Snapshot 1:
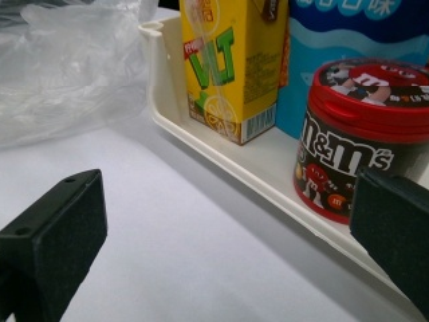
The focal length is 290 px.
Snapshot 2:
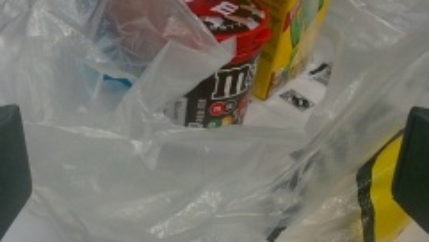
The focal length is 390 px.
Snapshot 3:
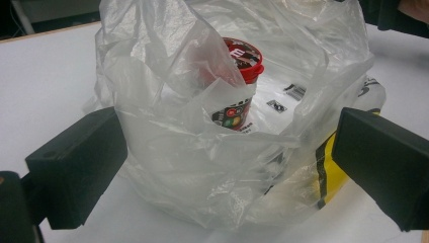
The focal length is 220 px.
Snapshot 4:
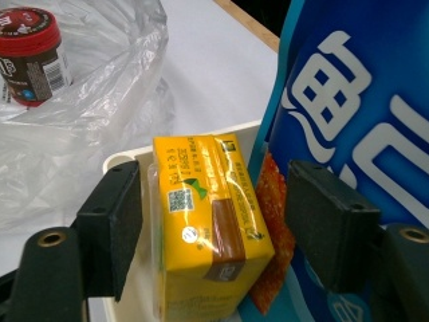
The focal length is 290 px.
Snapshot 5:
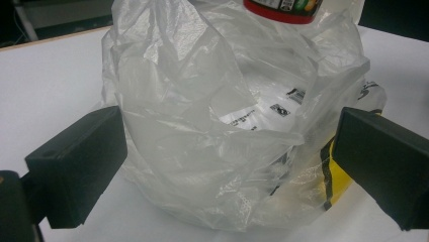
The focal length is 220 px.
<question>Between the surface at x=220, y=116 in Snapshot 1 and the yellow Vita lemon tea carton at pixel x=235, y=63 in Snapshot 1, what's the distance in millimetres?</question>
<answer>46 mm</answer>
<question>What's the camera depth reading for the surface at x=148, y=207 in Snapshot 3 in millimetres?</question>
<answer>163 mm</answer>
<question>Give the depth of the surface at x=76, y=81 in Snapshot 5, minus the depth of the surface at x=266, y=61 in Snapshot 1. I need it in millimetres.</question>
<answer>80 mm</answer>
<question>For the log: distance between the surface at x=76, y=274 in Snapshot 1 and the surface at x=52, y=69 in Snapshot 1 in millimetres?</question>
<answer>191 mm</answer>
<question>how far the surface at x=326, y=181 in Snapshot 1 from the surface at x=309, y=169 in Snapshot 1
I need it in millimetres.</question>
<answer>12 mm</answer>
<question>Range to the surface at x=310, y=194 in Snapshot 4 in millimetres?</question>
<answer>83 mm</answer>
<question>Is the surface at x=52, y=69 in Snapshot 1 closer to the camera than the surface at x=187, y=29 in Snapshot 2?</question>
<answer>no</answer>
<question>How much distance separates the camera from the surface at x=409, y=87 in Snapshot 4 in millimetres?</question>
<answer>86 mm</answer>
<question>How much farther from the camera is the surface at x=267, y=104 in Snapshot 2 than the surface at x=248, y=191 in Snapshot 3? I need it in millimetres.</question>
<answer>153 mm</answer>
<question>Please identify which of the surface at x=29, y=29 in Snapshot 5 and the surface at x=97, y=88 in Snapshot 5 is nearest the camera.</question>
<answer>the surface at x=97, y=88 in Snapshot 5</answer>
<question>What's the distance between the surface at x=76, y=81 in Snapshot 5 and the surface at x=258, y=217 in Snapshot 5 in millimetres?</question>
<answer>267 mm</answer>
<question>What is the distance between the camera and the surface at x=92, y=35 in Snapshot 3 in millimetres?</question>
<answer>363 mm</answer>
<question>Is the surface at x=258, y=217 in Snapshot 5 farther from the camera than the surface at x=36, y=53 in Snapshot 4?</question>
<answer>no</answer>
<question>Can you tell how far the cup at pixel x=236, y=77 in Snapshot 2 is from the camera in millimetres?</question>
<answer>208 mm</answer>
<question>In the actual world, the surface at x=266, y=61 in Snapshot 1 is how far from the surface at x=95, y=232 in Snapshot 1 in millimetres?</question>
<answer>159 mm</answer>
